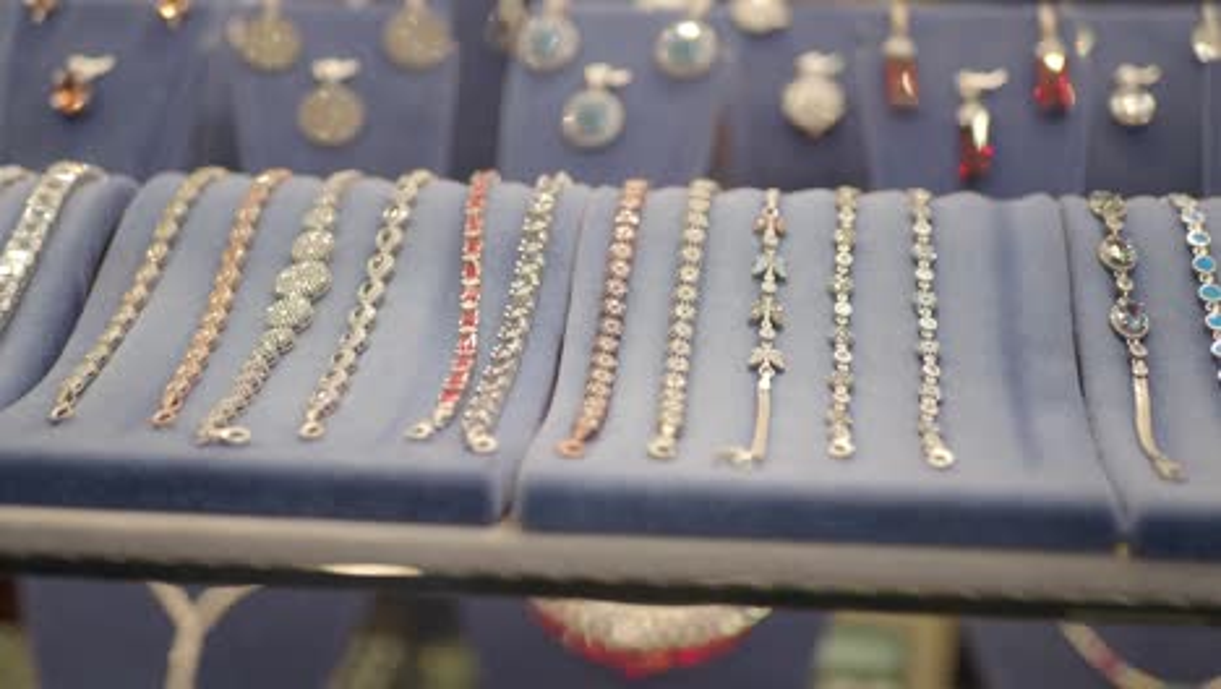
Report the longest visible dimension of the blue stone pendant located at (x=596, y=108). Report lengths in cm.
About 4.8 cm.
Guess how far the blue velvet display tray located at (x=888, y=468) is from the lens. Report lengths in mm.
I'd say 934 mm.
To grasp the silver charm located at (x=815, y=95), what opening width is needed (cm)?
Best guess: 3.5 cm.
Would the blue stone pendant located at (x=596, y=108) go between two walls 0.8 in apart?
nope
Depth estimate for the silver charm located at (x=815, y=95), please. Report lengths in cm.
121.7 cm or so.
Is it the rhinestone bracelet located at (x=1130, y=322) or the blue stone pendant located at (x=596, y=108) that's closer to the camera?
The nearer one is the rhinestone bracelet.
